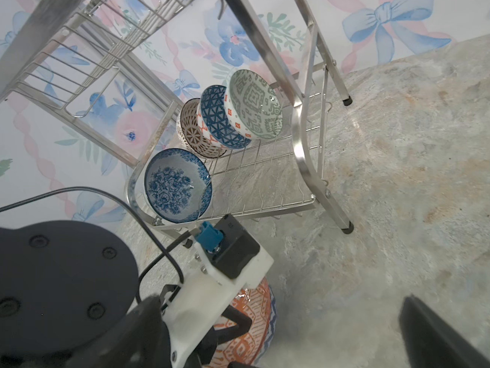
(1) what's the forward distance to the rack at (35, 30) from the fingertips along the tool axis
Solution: About 125mm
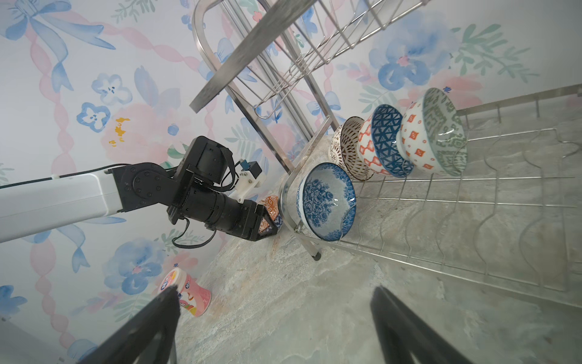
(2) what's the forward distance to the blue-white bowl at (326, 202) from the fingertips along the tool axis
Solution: About 262mm
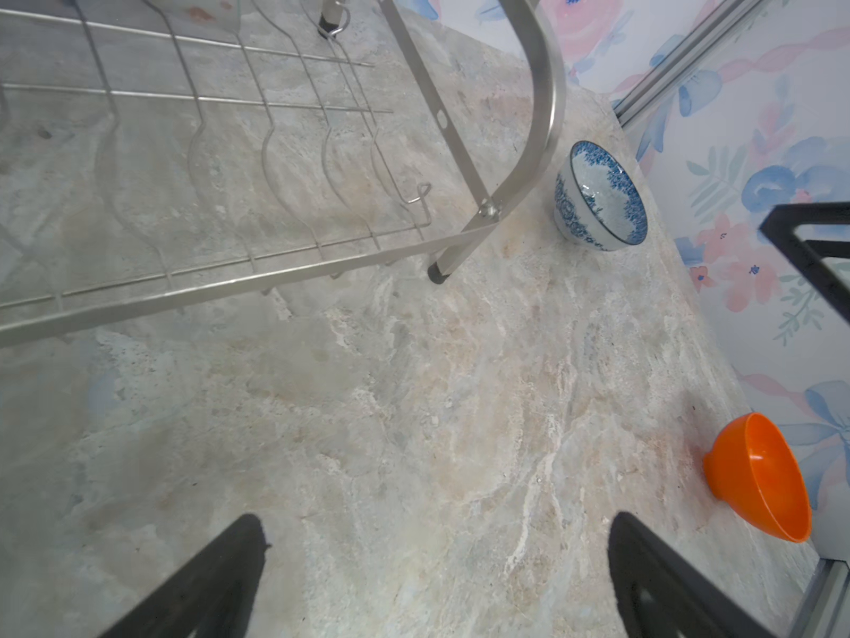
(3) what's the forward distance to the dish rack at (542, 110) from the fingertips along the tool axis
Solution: About 146mm
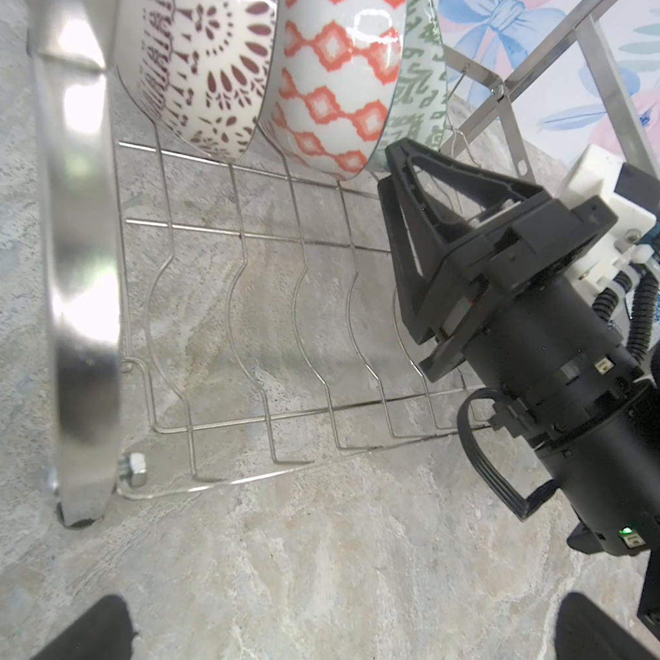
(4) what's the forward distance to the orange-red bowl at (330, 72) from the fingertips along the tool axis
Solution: About 155mm
